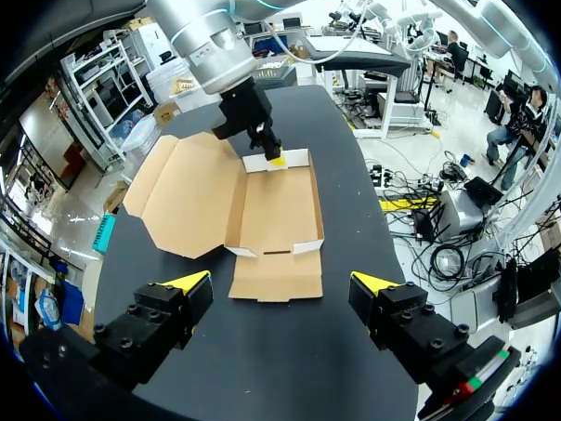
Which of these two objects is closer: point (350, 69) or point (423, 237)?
point (423, 237)

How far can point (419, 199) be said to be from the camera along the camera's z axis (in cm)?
108.7

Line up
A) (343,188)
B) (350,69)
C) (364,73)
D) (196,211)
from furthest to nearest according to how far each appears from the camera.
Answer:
1. (364,73)
2. (350,69)
3. (343,188)
4. (196,211)

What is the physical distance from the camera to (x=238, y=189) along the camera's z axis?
0.36m

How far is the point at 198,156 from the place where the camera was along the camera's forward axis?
0.34m

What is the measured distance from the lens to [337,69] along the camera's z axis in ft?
3.25

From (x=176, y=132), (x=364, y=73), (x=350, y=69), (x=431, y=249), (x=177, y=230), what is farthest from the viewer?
(x=364, y=73)

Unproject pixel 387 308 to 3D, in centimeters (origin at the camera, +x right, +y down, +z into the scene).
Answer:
(4.5, 4.1, 6.6)

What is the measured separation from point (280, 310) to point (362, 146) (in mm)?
1571

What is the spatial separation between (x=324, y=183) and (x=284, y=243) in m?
0.14

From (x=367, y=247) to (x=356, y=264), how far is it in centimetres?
3.4

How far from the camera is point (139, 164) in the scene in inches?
63.01

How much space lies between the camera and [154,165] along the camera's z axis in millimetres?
284

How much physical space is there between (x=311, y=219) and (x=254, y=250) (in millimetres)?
109

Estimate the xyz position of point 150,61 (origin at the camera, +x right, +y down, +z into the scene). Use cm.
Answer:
(-246.1, -277.3, 226.2)

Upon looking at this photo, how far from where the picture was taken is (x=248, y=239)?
330 millimetres

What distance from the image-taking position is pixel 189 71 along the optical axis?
1.34 m

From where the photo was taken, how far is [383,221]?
0.30 metres

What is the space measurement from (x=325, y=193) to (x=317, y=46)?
1.48 m

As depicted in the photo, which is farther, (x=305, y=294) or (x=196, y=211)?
(x=196, y=211)

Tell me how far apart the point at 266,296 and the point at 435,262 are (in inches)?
39.23

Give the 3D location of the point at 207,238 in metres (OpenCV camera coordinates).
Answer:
(-0.109, 0.042, 0.277)

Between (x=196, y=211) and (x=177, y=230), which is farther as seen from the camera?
(x=196, y=211)
